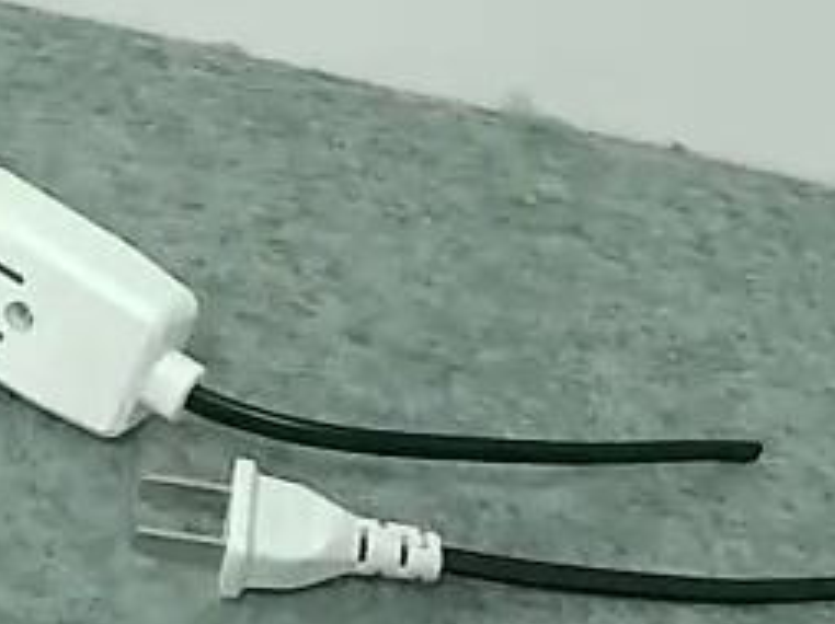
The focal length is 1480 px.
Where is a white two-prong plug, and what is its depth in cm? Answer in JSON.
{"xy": [274, 533], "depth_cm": 25.4}
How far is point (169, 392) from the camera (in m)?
0.265
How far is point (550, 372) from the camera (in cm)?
32.5
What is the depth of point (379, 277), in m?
0.333
